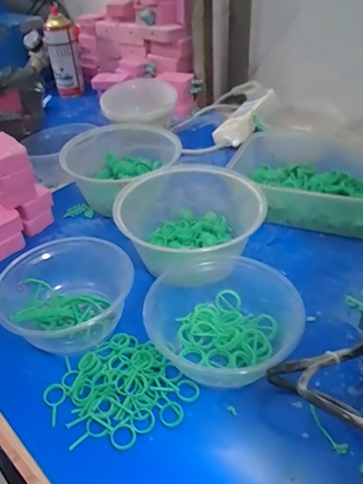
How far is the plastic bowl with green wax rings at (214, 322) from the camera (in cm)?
39.7
